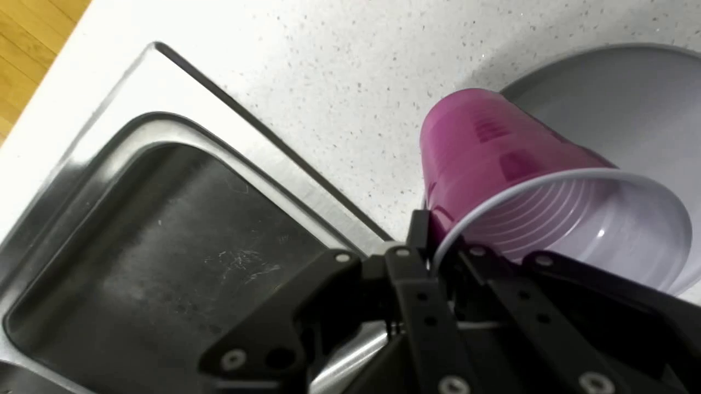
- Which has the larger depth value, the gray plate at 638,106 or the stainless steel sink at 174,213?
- the stainless steel sink
